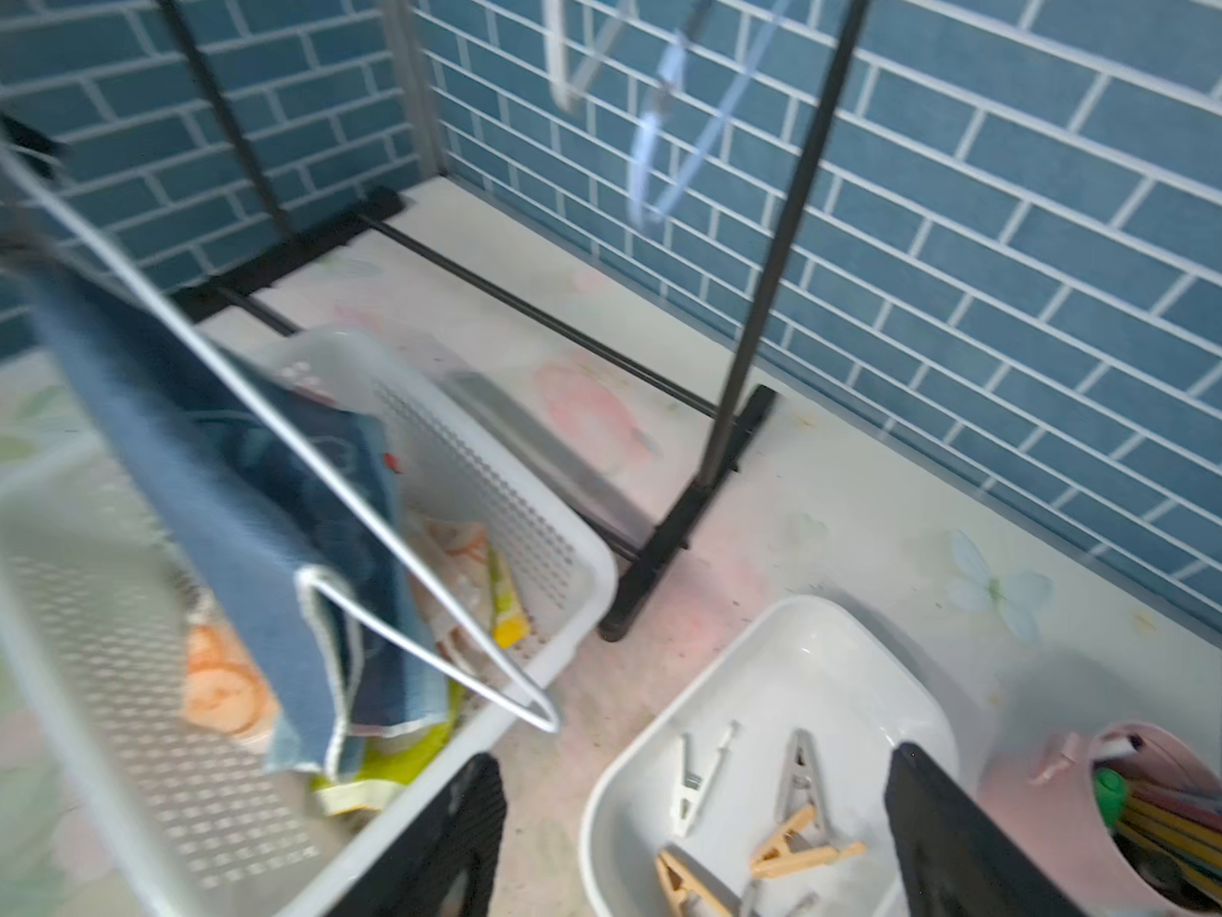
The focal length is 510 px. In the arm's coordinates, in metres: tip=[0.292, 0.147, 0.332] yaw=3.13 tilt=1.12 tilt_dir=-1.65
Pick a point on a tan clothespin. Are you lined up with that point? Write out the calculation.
Tan clothespin: at (683, 886)
Going straight down, the gripper lands at: (624, 861)
Gap right in the image: about 0.040 m
Gap up in the image: about -0.013 m
Image right, in the arm's axes = (cos(yaw), sin(yaw)) = (cos(3.13), sin(3.13)) = (-1.000, 0.012)
Image up, in the arm's axes = (-sin(yaw), cos(yaw)) = (-0.012, -1.000)
Move = gap right * image right + gap up * image up = 0.040 * (-1.000, 0.012) + (-0.013) * (-0.012, -1.000) = (-0.040, 0.013) m
New position = tip + move = (0.292, 0.147) + (-0.040, 0.013) = (0.252, 0.160) m
Distance to move = sqrt((-0.040)^2 + 0.013^2) = 0.042 m
Lined up (within 0.02 m)? 0.042 >= 0.02, so no
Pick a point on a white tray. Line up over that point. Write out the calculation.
White tray: at (810, 673)
Going straight down, the gripper lands at: (624, 861)
Gap right in the image: about 0.149 m
Gap up in the image: about 0.124 m
Image right, in the arm's axes = (cos(yaw), sin(yaw)) = (cos(3.13), sin(3.13)) = (-1.000, 0.012)
Image up, in the arm's axes = (-sin(yaw), cos(yaw)) = (-0.012, -1.000)
Move = gap right * image right + gap up * image up = 0.149 * (-1.000, 0.012) + 0.124 * (-0.012, -1.000) = (-0.150, -0.122) m
New position = tip + move = (0.292, 0.147) + (-0.150, -0.122) = (0.142, 0.025) m
Distance to move = sqrt((-0.150)^2 + (-0.122)^2) = 0.193 m
Lined up to begin with (within 0.02 m)? 0.193 >= 0.02, so no
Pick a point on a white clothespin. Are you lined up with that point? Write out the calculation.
White clothespin: at (693, 785)
Going straight down, the gripper lands at: (624, 861)
Gap right in the image: about 0.048 m
Gap up in the image: about 0.044 m
Image right, in the arm's axes = (cos(yaw), sin(yaw)) = (cos(3.13), sin(3.13)) = (-1.000, 0.012)
Image up, in the arm's axes = (-sin(yaw), cos(yaw)) = (-0.012, -1.000)
Move = gap right * image right + gap up * image up = 0.048 * (-1.000, 0.012) + 0.044 * (-0.012, -1.000) = (-0.049, -0.043) m
New position = tip + move = (0.292, 0.147) + (-0.049, -0.043) = (0.243, 0.104) m
Distance to move = sqrt((-0.049)^2 + (-0.043)^2) = 0.065 m
Lined up (within 0.02 m)? 0.065 >= 0.02, so no
